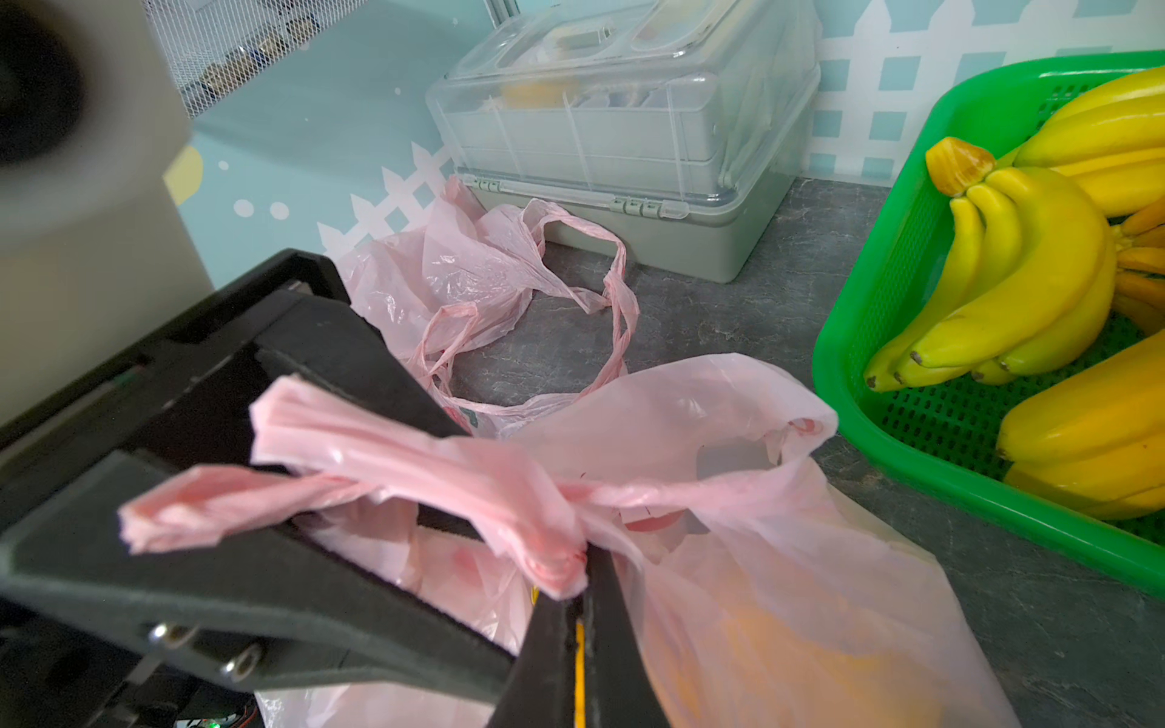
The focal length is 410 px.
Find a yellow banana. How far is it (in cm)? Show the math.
Pixel: (960, 266)
Opposite edges: (886, 391), (977, 210)
Span in pixels = sqrt((977 - 886)^2 + (391 - 210)^2) = 203 px
Actual span ≈ 15.6 cm
Distance = focal length * actual span / span in pixels = 410 * 15.6 / 203 = 31.5 cm
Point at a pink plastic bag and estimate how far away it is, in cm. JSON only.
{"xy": [443, 284], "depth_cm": 54.8}
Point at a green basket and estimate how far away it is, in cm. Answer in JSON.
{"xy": [924, 433], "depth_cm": 30.3}
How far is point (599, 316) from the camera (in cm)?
49.1
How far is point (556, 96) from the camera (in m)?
0.394
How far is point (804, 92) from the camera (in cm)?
39.9
